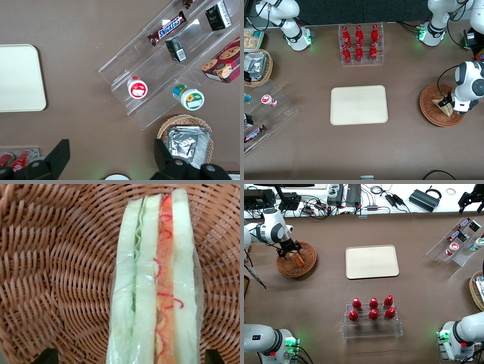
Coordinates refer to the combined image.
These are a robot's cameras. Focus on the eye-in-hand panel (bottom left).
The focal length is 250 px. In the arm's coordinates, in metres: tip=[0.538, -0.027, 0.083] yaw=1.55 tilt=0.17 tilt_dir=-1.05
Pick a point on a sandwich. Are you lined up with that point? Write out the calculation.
Sandwich: at (154, 307)
Going straight down, the gripper lands at: (133, 352)
Offset right in the image ≈ 0.016 m
Offset up in the image ≈ 0.039 m
Image right, in the arm's axes = (cos(yaw), sin(yaw)) = (cos(1.55), sin(1.55)) = (0.021, 1.000)
Image up, in the arm's axes = (-sin(yaw), cos(yaw)) = (-1.000, 0.021)
Move = offset right · image right + offset up · image up = 0.016 · (0.021, 1.000) + 0.039 · (-1.000, 0.021) = (-0.039, 0.017) m
Goal = tip + move = (0.538, -0.027) + (-0.039, 0.017) = (0.499, -0.010) m
Distance to move = √((-0.039)² + 0.017²) = 0.043 m
Lined up (within 0.02 m)? 0.043 ≥ 0.02, so no
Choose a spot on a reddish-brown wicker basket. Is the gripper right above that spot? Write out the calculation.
Reddish-brown wicker basket: at (42, 276)
Going straight down, the gripper lands at: (133, 352)
Offset right in the image ≈ -0.102 m
Offset up in the image ≈ 0.031 m
Image right, in the arm's axes = (cos(yaw), sin(yaw)) = (cos(1.55), sin(1.55)) = (0.021, 1.000)
Image up, in the arm's axes = (-sin(yaw), cos(yaw)) = (-1.000, 0.021)
Move = offset right · image right + offset up · image up = -0.102 · (0.021, 1.000) + 0.031 · (-1.000, 0.021) = (-0.033, -0.101) m
Goal = tip + move = (0.538, -0.027) + (-0.033, -0.101) = (0.505, -0.128) m
Distance to move = √((-0.033)² + (-0.101)²) = 0.106 m
Lined up (within 0.02 m)? 0.106 ≥ 0.02, so no
